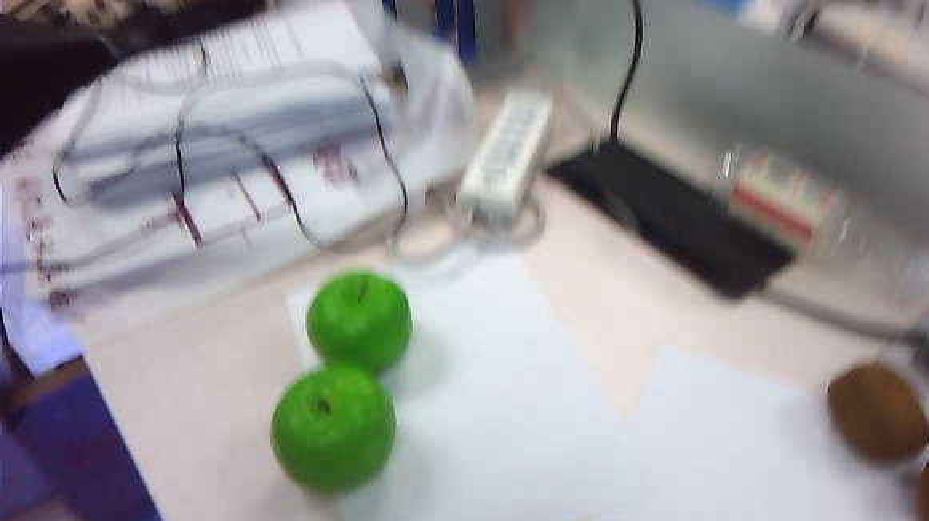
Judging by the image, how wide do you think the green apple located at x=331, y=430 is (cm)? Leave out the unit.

7.9

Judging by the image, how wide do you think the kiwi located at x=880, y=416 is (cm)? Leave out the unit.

5.6

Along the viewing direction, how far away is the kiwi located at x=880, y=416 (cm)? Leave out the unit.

49.5

